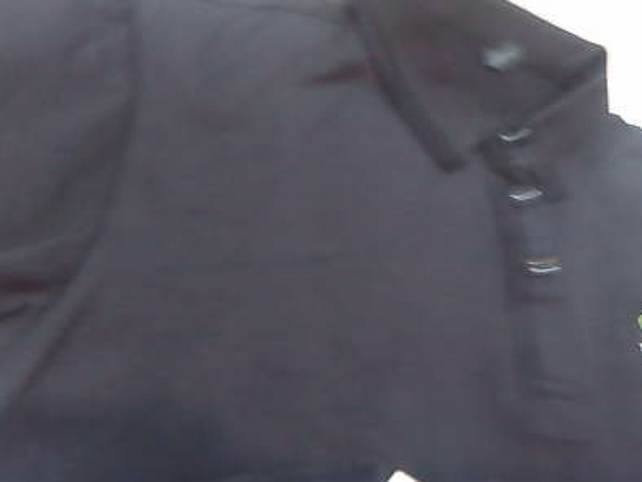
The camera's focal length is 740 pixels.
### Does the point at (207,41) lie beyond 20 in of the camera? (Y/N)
N

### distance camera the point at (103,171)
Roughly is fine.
12 in

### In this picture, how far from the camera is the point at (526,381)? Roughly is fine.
13 in

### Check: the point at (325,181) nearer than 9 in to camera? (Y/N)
N

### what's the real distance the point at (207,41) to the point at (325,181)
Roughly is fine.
3 in

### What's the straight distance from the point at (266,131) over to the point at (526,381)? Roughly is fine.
6 in

